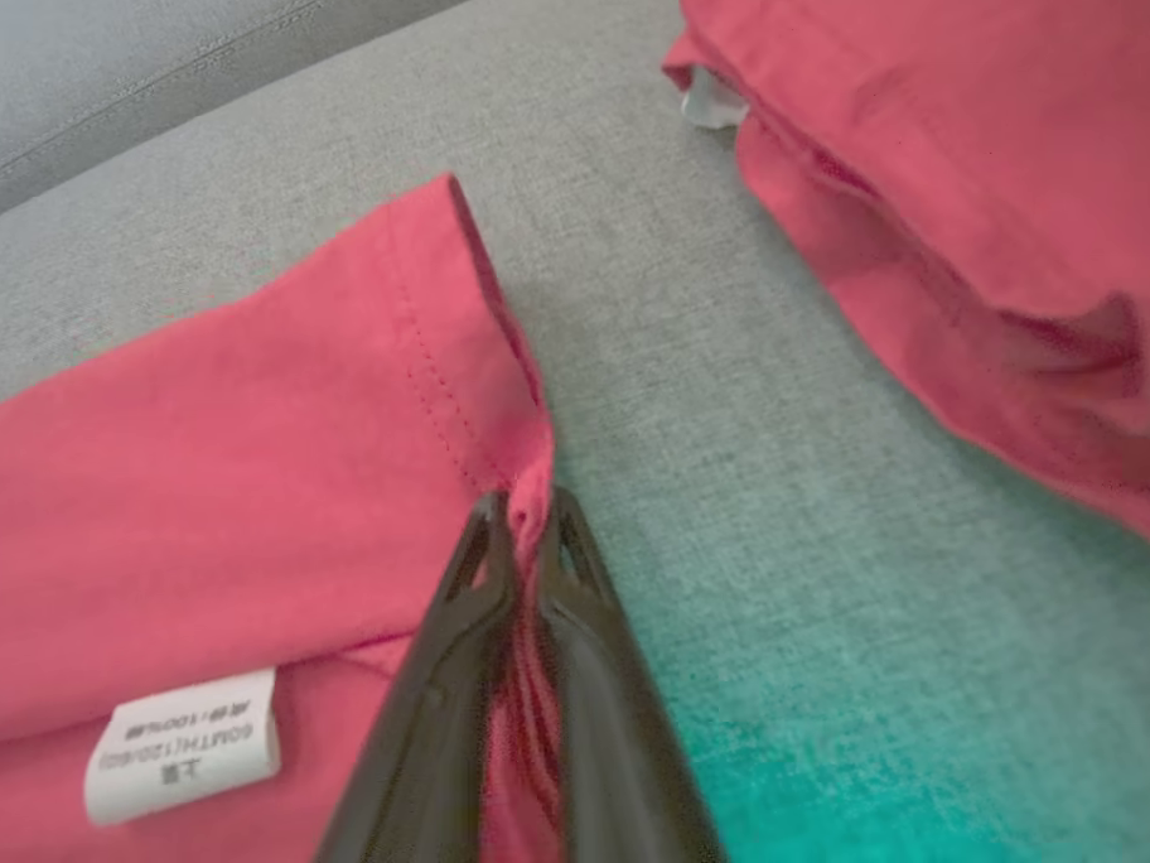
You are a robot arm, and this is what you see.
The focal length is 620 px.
Query: Of the two, the red cloth at (178, 526) and the label at (189, 745), which one is farther back?
Result: I'd go with the red cloth.
Query: What is the direct line distance between the label at (189, 745) and the red cloth at (178, 526) (mm)? A rough figure will do.
Result: Looks like 39 mm.
Query: How wide is the label at (189, 745), for grasping purposes (mm)? A rough figure will do.
Result: 18 mm
Query: how long the label at (189, 745) in real life
Give it in mm. A rough figure will do.
Result: 30 mm, roughly.
